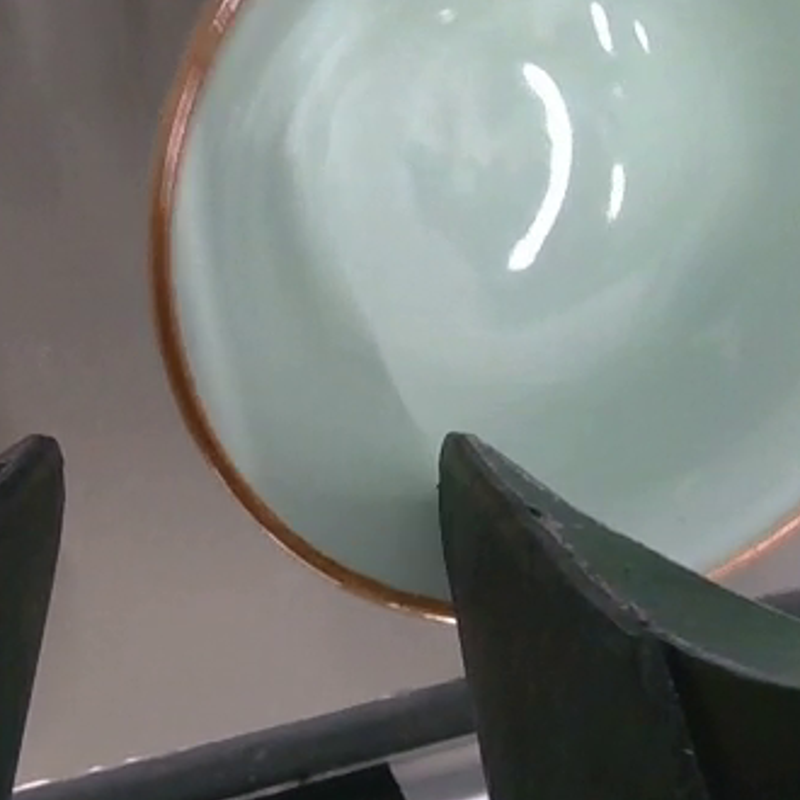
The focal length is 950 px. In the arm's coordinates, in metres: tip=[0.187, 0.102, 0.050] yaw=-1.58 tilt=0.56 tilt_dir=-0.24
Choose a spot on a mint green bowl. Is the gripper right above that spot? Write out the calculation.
Mint green bowl: at (600, 146)
Spot straight below the gripper: (250, 454)
Error right in the image ≈ 0.065 m
Error up in the image ≈ 0.044 m
Image right, in the arm's axes = (cos(yaw), sin(yaw)) = (cos(-1.58), sin(-1.58)) = (-0.009, -1.000)
Image up, in the arm's axes = (-sin(yaw), cos(yaw)) = (1.000, -0.009)
Move = error right × image right + error up × image up = 0.065 × (-0.009, -1.000) + 0.044 × (1.000, -0.009) = (0.043, -0.065) m
Goal = tip + move = (0.187, 0.102) + (0.043, -0.065) = (0.230, 0.037) m
Length of the move = √(0.043² + (-0.065)²) = 0.078 m
Lined up (within 0.02 m)? 0.078 ≥ 0.02, so no
